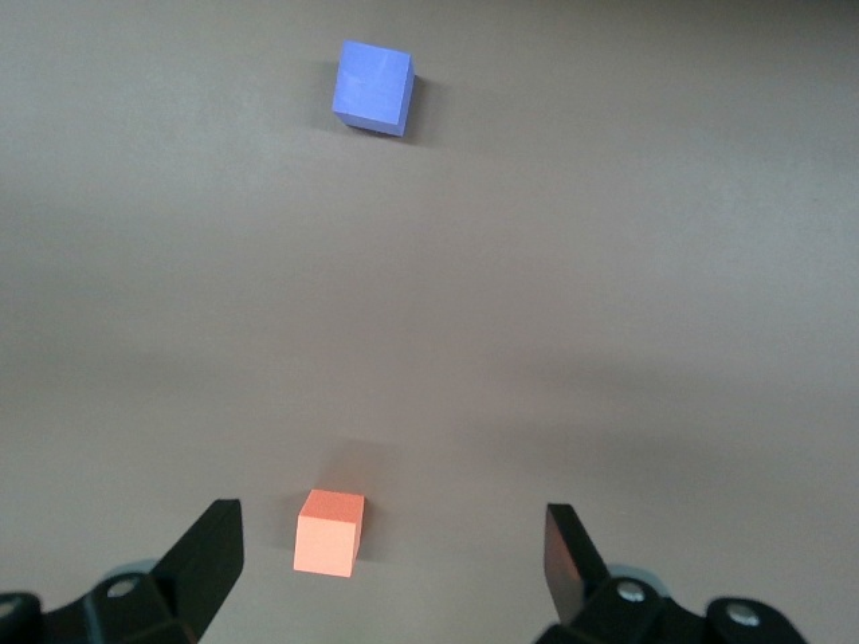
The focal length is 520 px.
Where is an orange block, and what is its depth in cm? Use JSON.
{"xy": [329, 517], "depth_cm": 53.3}
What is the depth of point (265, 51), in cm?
50.2
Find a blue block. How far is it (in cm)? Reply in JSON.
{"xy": [373, 74], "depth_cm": 44.8}
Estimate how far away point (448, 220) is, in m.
0.528
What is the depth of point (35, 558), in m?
0.604
